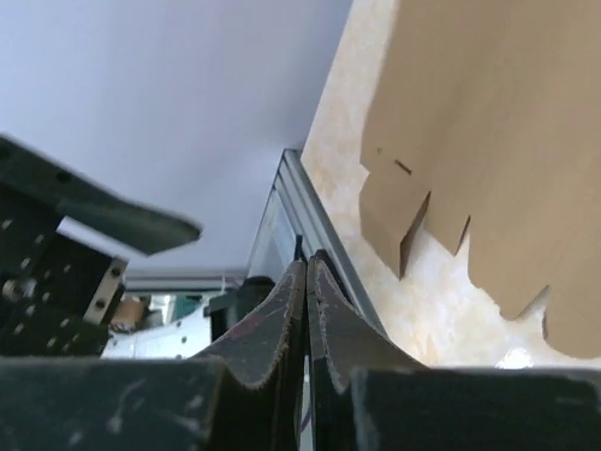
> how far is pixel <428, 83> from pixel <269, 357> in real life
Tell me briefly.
Measured point to point, pixel <269, 357> and pixel <428, 83> are 39.0 centimeters apart.
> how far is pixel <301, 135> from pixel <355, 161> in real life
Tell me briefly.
Measured point to point, pixel <355, 161> and pixel <301, 135> are 21.3 centimeters apart.
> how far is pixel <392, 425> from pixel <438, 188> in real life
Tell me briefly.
Measured point to point, pixel <438, 188> and pixel <392, 425> are 39.2 centimeters apart.
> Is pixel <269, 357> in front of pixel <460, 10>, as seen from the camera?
Yes.
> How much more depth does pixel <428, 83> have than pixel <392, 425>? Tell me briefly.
From the viewpoint, pixel <428, 83> is farther than pixel <392, 425> by approximately 38.5 centimeters.
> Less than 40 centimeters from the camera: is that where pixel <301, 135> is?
No.
